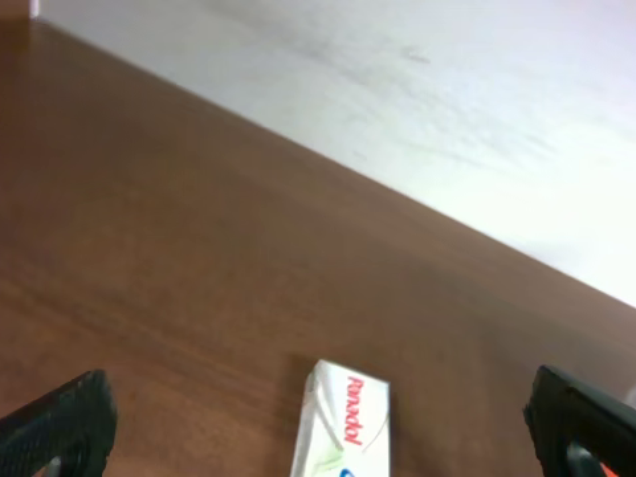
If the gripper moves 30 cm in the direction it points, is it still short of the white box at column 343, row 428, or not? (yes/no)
No
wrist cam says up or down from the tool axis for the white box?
down
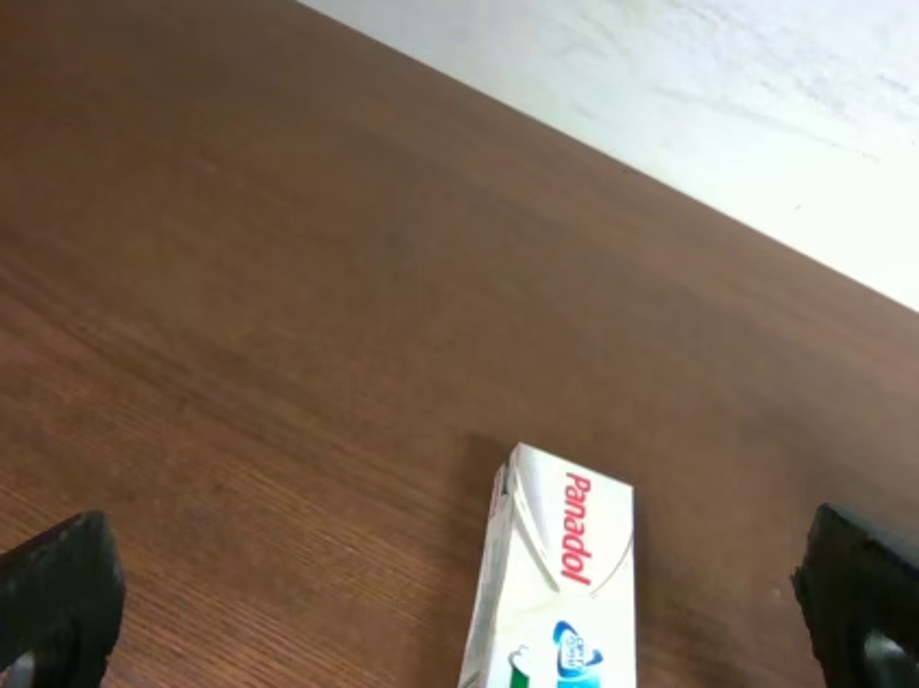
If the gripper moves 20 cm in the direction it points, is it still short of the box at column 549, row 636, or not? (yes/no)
No
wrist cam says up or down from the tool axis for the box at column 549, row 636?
down
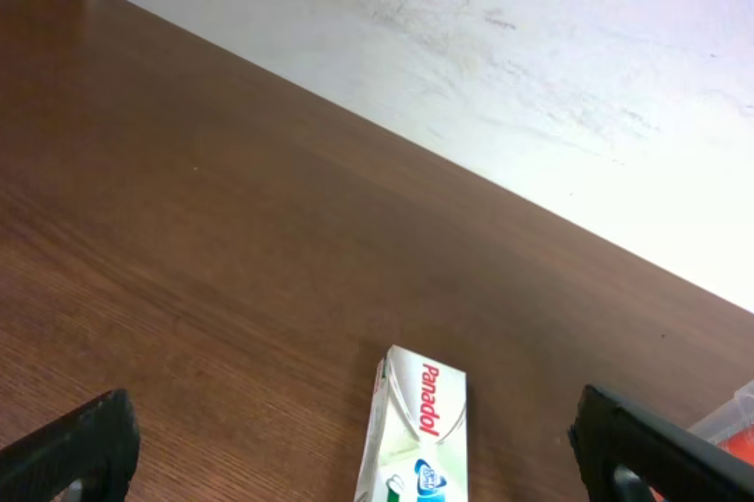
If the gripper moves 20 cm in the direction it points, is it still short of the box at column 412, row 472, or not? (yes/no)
No
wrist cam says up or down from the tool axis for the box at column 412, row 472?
down
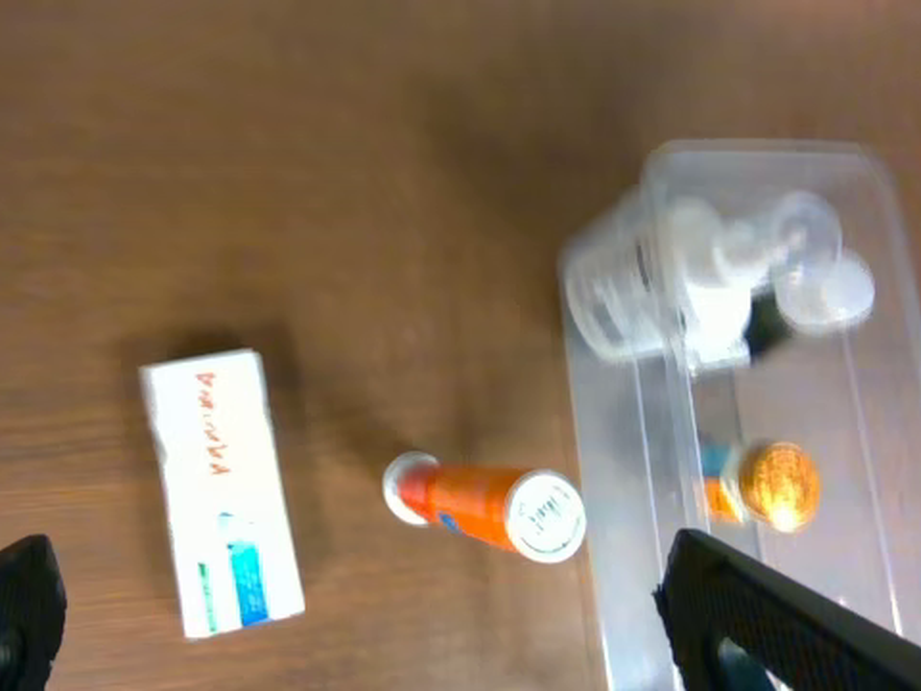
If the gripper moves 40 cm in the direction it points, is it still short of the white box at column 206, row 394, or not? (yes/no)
No
